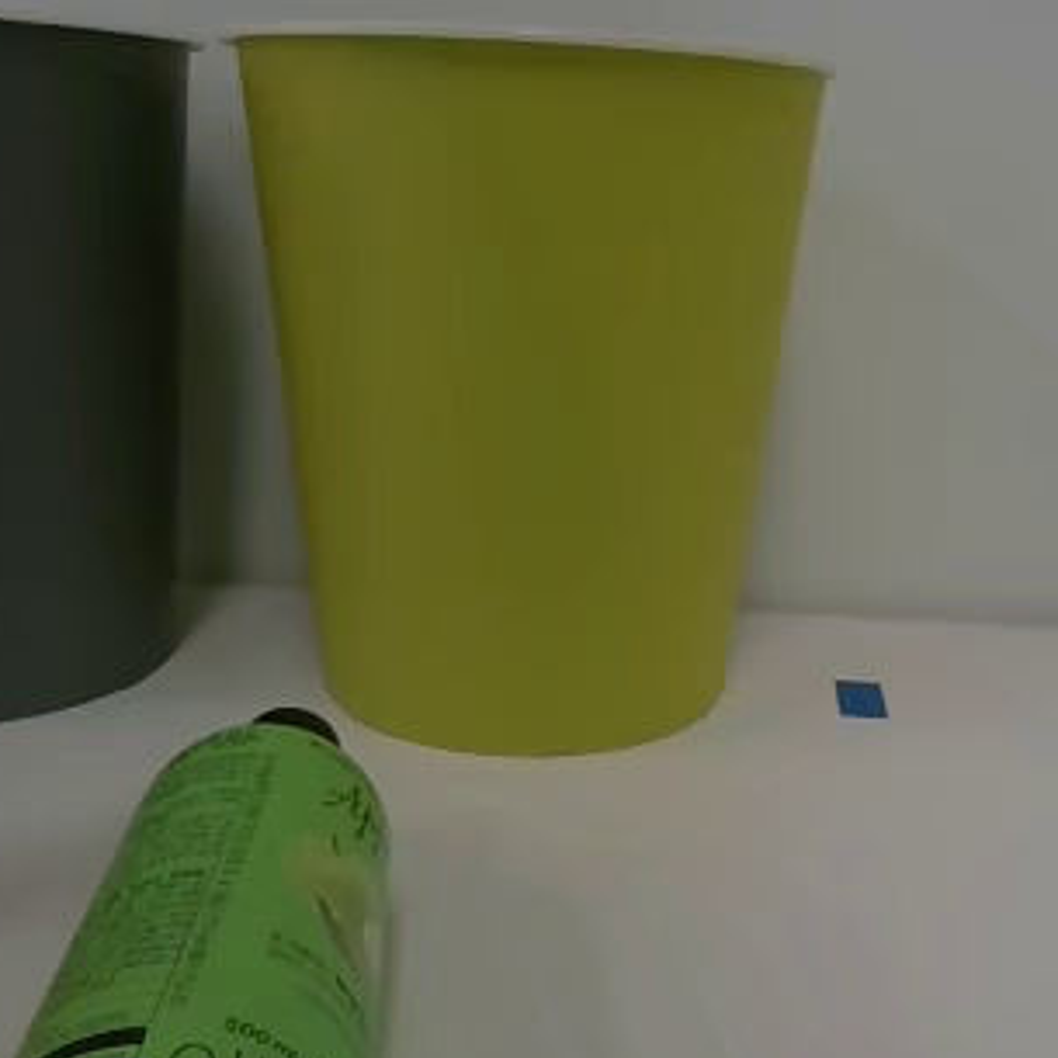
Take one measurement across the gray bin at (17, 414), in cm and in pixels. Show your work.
Physical size ≈ 22.8 cm
Edges: (5, 24), (28, 717)
Apparent size = √((28 - 5)² + (717 - 24)²) = 693 px
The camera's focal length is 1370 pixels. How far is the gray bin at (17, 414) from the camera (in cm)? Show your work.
Distance from the camera = focal length · physical size / apparent size = 1370 · 22.8 / 693 = 45.1 cm
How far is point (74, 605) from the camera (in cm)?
48.7
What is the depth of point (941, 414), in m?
0.616
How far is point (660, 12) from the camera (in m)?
0.550
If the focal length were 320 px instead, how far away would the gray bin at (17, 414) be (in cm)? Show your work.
Distance from the camera = focal length · physical size / apparent size = 320 · 22.8 / 693 = 10.5 cm
